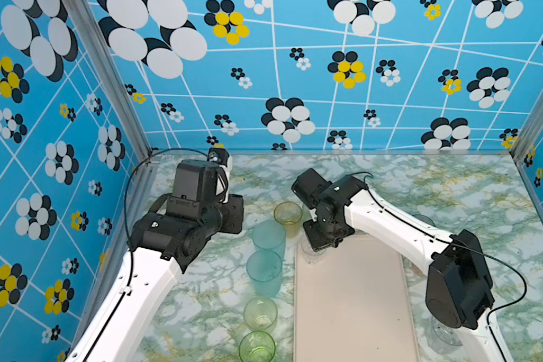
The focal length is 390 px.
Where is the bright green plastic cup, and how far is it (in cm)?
(256, 349), 85.3 cm
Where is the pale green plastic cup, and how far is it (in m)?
(259, 313), 0.897 m
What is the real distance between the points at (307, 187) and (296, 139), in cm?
49.5
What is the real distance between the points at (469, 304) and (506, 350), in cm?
12.9
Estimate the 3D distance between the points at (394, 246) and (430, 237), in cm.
6.6
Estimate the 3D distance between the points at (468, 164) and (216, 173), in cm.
87.9
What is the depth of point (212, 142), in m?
1.243
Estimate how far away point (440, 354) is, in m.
0.843
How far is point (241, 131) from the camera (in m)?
1.215
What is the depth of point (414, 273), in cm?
96.1
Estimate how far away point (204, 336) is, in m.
0.872
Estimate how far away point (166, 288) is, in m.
0.496
